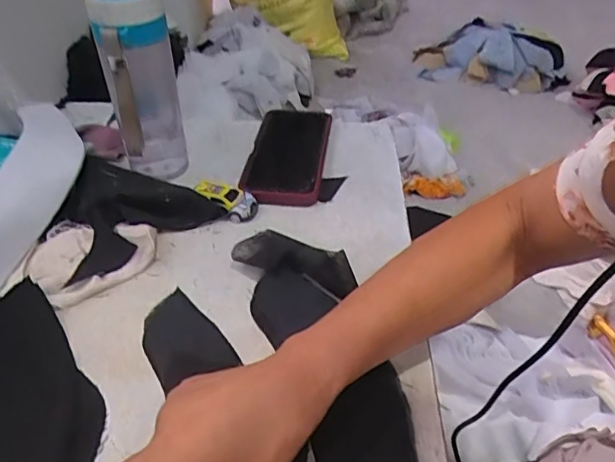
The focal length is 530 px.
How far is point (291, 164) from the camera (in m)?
0.57
